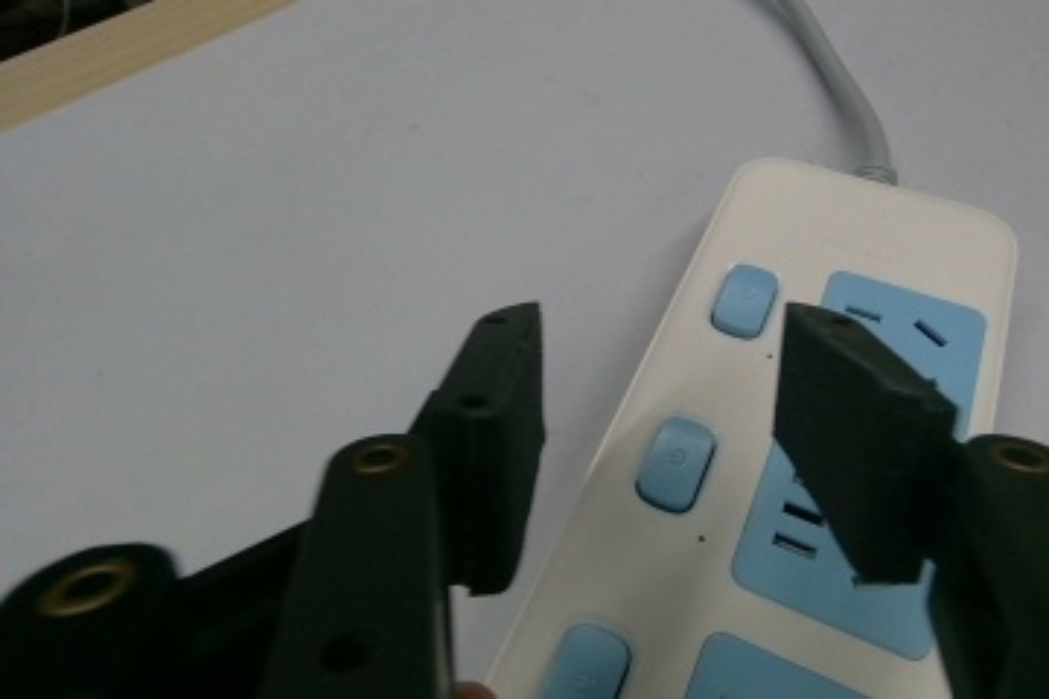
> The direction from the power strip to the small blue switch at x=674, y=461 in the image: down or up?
Up
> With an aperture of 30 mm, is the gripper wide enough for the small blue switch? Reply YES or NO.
YES
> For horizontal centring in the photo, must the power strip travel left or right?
Left
